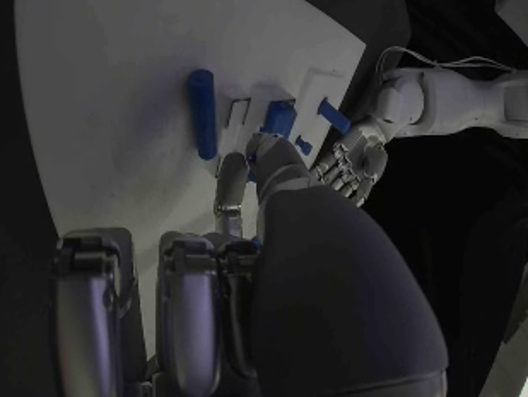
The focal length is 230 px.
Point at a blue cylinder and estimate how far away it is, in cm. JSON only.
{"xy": [199, 82], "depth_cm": 11.9}
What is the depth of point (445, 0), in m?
0.822
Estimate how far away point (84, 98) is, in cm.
8.2
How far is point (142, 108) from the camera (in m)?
0.111
